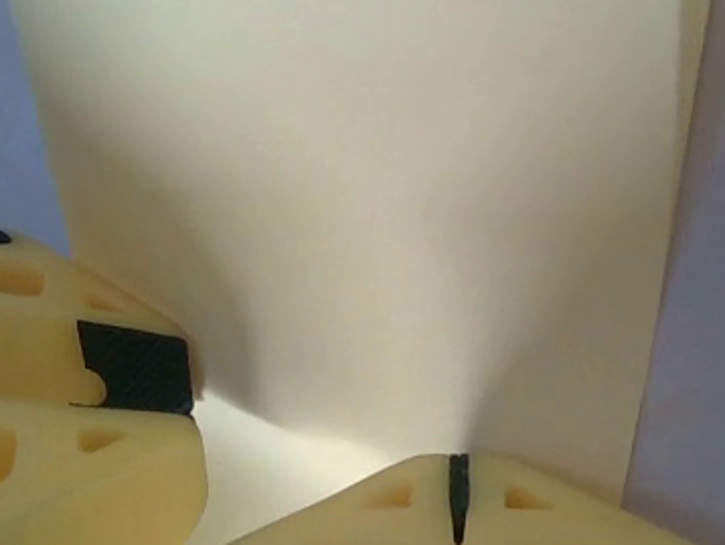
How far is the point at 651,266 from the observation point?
0.074 m

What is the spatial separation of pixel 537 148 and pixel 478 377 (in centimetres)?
2.8

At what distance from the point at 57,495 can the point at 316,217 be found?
42 millimetres

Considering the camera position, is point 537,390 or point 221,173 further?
point 221,173

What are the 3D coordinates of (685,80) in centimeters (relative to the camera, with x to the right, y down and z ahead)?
(2.9, -1.7, 6.8)

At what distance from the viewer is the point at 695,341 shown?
73 millimetres

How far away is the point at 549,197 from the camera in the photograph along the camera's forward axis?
79 mm

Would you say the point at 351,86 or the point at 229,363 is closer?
the point at 351,86

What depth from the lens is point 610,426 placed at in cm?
8.2

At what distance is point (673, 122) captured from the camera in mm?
69

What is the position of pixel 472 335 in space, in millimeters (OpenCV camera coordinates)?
(13, 7, 91)

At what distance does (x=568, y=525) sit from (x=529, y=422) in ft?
0.054

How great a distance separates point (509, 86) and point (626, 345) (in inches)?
1.13

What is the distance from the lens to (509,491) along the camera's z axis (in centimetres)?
8.3

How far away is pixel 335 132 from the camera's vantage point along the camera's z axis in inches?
3.82

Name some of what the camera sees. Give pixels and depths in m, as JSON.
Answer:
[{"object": "sheet", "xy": [337, 49], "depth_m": 0.093}]

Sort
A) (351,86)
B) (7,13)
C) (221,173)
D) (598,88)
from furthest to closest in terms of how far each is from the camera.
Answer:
(7,13) → (221,173) → (351,86) → (598,88)

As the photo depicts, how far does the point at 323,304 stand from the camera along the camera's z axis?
0.106 meters
